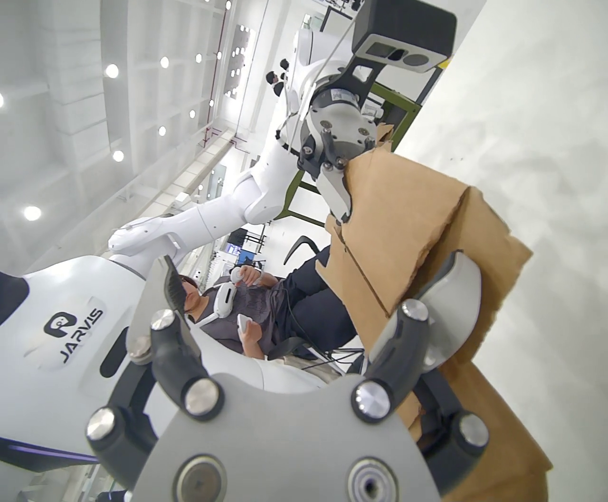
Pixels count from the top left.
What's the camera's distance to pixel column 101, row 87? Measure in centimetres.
380.5cm.
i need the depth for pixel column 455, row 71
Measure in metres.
0.396m.
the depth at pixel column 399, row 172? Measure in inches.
5.2in.
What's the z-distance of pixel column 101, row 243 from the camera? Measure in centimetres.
460.9cm.
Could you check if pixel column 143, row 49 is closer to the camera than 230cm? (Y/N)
N.
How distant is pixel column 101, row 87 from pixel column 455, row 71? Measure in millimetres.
5577mm.
